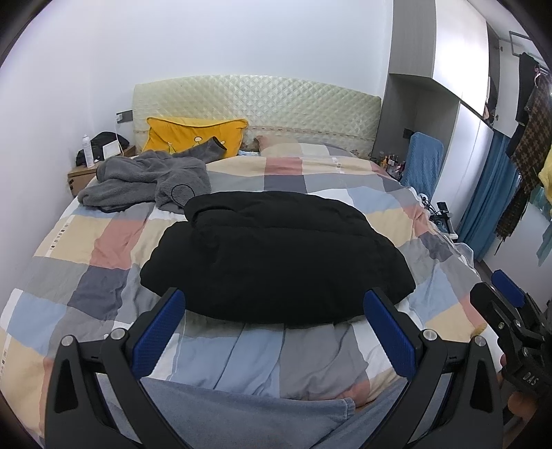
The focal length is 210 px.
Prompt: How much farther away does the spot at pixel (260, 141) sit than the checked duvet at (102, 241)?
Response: 0.731m

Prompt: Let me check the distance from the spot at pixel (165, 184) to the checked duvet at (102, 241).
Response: 0.293m

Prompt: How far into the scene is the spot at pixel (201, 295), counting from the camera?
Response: 0.318m

